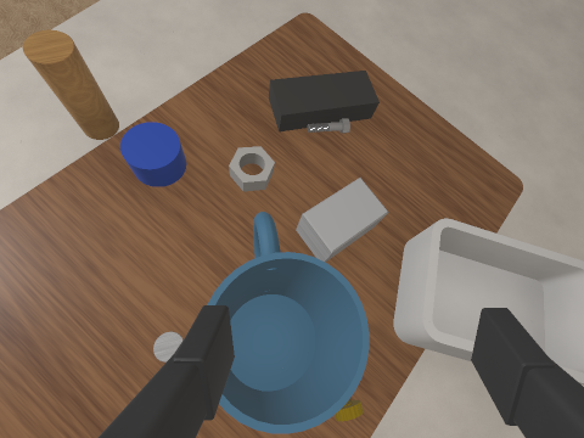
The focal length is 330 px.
Query: depth of the nut near (253, 158)
A: 42.5 centimeters
B: 28.6 centimeters
Result: B: 28.6 centimeters
Query: depth of the surface at (263, 234)
A: 32.5 centimeters
B: 8.9 centimeters
C: 17.0 centimeters
D: 4.6 centimeters
Result: C: 17.0 centimeters
Query: depth of the mug near (290, 337)
A: 45.1 centimeters
B: 24.2 centimeters
Result: B: 24.2 centimeters
Query: depth of the block near (341, 219)
A: 38.9 centimeters
B: 24.2 centimeters
Result: B: 24.2 centimeters
Query: depth of the surface at (378, 159)
A: 62.5 centimeters
B: 31.1 centimeters
C: 125.5 centimeters
D: 252.0 centimeters
Result: B: 31.1 centimeters
Query: depth of the tray near (499, 280)
A: 12.8 centimeters
B: 27.8 centimeters
Result: B: 27.8 centimeters
Query: I'd like the distance from the camera to the cylinder near (153, 153).
A: 153.7 centimeters
B: 46.3 centimeters
C: 84.3 centimeters
D: 25.4 centimeters
Result: D: 25.4 centimeters
